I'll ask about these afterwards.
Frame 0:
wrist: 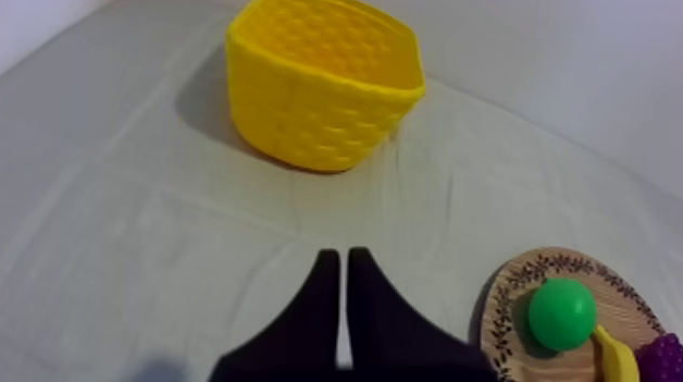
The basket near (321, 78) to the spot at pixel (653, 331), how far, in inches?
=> 19.0 in.
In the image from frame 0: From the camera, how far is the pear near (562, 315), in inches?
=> 12.7 in.
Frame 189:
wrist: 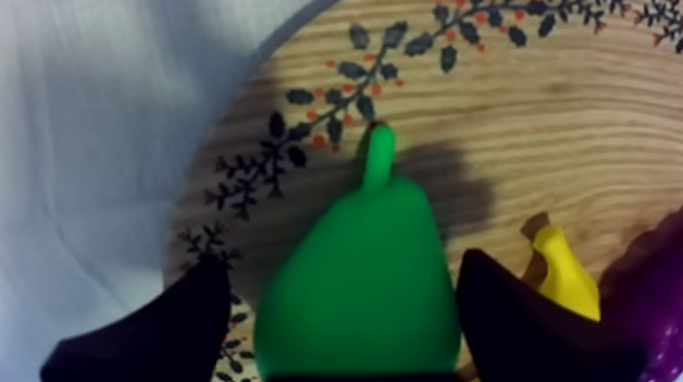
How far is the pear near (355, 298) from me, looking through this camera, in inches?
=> 4.3 in.
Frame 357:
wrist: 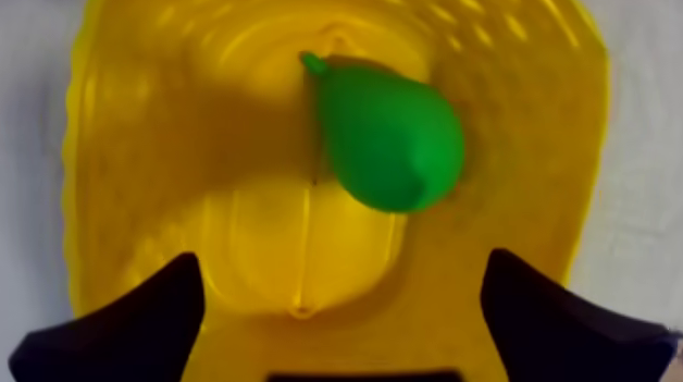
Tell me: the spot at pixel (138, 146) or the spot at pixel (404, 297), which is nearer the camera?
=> The spot at pixel (138, 146).
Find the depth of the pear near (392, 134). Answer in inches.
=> 6.8 in.
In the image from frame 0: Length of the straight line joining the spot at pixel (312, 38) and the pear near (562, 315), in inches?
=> 17.2 in.
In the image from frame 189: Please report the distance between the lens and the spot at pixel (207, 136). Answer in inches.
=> 4.9 in.
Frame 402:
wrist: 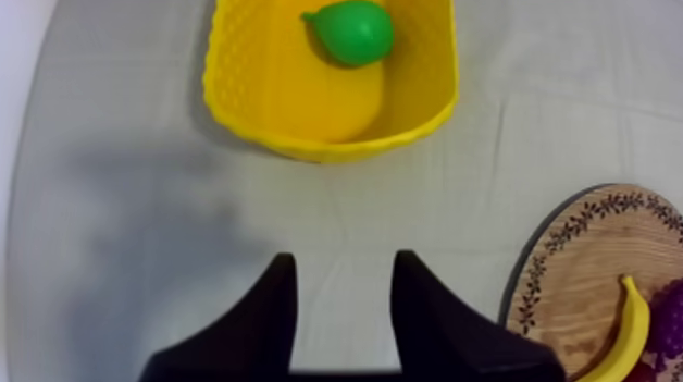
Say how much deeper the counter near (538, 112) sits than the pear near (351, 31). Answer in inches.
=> 2.4 in.
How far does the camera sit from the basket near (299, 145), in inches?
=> 11.3 in.
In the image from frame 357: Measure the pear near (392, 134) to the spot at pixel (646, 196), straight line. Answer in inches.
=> 9.4 in.
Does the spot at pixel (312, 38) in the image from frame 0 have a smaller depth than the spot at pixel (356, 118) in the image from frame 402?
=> No.
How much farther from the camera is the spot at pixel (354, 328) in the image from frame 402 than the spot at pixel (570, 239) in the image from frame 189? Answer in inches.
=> 8.9 in.
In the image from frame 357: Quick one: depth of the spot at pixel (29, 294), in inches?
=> 9.0 in.
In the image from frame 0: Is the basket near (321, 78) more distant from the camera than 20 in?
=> No.
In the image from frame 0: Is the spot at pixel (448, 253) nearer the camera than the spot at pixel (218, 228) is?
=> No.
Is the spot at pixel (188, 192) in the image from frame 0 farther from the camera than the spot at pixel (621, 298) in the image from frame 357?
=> Yes.
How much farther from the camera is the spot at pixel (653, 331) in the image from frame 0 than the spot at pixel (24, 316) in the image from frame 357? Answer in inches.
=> 6.3 in.
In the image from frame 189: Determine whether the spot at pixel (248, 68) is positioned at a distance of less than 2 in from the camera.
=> No.
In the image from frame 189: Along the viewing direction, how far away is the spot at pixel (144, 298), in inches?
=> 6.5 in.
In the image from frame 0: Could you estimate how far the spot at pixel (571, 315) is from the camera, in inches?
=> 12.5 in.
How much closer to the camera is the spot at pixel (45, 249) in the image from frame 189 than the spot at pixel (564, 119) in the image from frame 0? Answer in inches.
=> 21.1 in.
